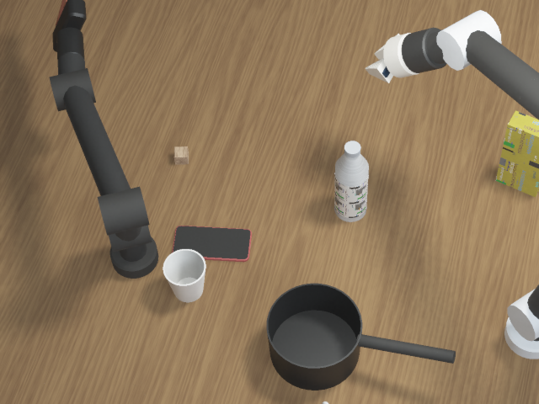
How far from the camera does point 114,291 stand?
2.277 m

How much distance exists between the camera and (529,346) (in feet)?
7.024

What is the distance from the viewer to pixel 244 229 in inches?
91.92

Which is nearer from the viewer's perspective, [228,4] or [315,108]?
[315,108]

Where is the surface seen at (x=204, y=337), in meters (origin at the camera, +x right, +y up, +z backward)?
(-0.121, -0.250, -2.215)

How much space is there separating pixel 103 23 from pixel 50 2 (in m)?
0.145

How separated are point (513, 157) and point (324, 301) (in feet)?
1.528

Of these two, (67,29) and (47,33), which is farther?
(47,33)

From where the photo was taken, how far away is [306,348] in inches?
86.23

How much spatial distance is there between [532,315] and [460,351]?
17.1cm

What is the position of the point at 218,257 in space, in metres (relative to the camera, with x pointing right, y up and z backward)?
(-0.098, -0.108, -2.300)

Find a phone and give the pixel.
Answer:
(214, 242)

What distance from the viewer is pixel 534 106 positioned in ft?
5.940

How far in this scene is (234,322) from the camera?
87.78 inches

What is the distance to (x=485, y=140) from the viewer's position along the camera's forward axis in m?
2.443

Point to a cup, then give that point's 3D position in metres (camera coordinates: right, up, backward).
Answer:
[185,273], at (-0.159, -0.137, -2.275)

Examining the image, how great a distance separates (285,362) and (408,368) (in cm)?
23.6

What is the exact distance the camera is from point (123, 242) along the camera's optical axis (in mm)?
2198

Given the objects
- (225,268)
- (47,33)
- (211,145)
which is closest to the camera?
(225,268)
